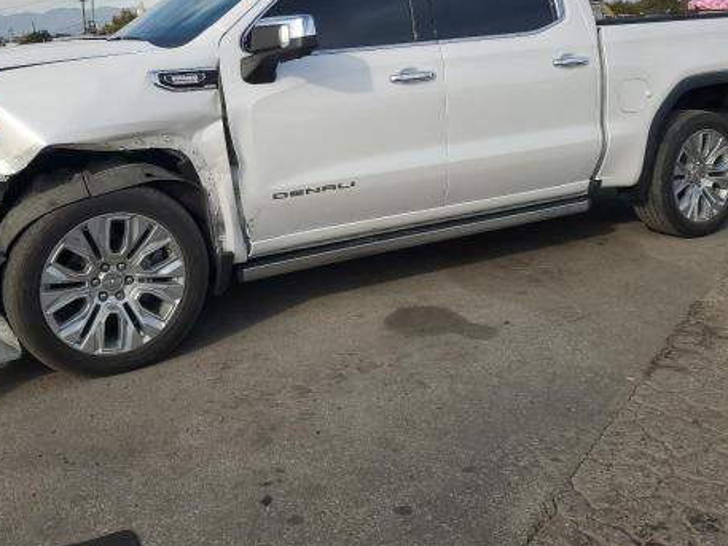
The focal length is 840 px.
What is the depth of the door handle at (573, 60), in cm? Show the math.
Edges: (552, 61), (589, 61)
Actual size ≈ 21.5 cm
Size in pixels = 589 - 552 = 37 px
Distance = focal length * actual size / size in pixels = 840 * 21.5 / 37 = 488.1 cm
